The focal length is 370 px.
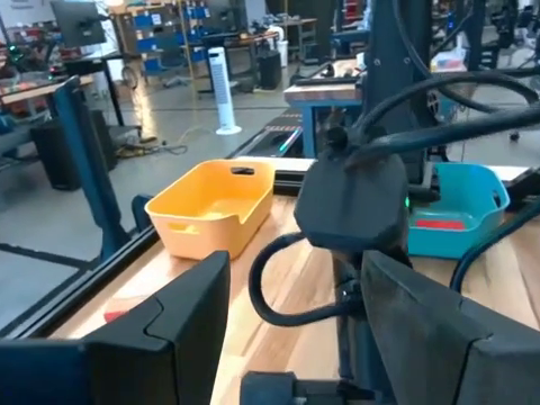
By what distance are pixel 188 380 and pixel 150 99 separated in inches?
230.85

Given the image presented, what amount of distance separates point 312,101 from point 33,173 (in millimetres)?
3247

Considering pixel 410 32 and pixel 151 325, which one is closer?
pixel 151 325

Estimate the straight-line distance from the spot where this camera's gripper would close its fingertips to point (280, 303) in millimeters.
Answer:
330

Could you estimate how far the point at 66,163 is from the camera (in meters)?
3.10

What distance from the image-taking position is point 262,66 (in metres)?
5.41

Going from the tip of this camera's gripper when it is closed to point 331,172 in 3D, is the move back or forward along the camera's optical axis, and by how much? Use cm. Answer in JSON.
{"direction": "forward", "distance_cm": 9.6}

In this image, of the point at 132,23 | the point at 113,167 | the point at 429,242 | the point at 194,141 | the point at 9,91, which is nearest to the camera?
the point at 429,242

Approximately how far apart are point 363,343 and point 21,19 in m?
4.71

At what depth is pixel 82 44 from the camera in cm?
374.8

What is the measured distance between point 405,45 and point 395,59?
0.01 m

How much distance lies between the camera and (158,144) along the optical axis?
4039mm

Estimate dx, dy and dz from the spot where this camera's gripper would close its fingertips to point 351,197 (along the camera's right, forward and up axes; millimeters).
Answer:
(34, 85, 23)

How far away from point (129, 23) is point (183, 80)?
1043 mm

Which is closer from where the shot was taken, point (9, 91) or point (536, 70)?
point (536, 70)

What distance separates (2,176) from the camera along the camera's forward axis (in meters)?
3.33

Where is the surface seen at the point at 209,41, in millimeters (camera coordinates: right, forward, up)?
(-850, 5146, 2281)

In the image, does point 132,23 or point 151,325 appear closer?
point 151,325

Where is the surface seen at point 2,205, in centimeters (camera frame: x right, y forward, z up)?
(-227.2, 305.0, -2.4)

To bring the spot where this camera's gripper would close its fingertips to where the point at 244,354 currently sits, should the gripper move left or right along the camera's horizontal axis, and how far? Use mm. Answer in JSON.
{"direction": "left", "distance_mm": 34}

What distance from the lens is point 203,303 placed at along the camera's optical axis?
73 millimetres

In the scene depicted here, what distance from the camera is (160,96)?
5.49m

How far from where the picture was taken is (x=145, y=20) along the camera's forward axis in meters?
4.84

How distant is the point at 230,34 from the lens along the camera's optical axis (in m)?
5.14

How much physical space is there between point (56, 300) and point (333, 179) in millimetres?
407

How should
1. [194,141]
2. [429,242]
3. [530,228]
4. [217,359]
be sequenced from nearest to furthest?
[217,359] → [429,242] → [530,228] → [194,141]

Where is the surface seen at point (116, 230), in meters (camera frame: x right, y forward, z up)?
(-0.835, 1.968, -0.150)
